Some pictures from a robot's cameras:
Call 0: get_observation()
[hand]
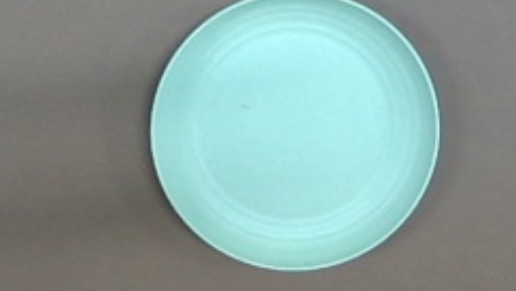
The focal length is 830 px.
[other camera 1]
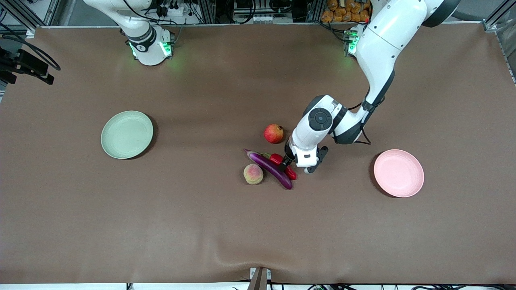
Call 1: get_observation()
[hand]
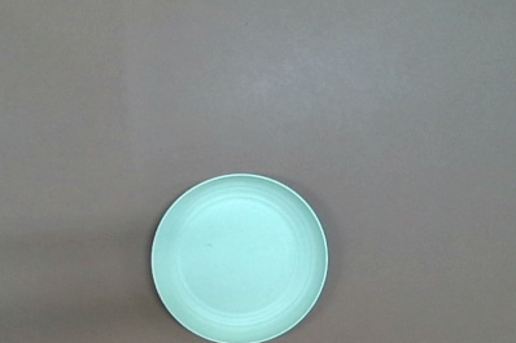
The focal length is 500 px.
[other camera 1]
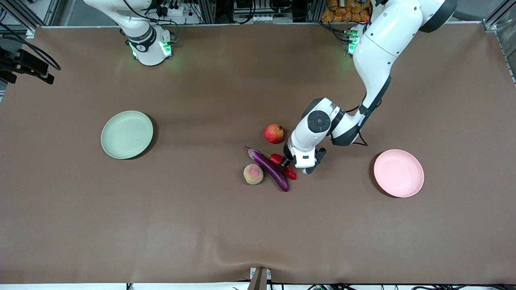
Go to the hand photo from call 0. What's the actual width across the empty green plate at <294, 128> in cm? 22.7 centimetres.
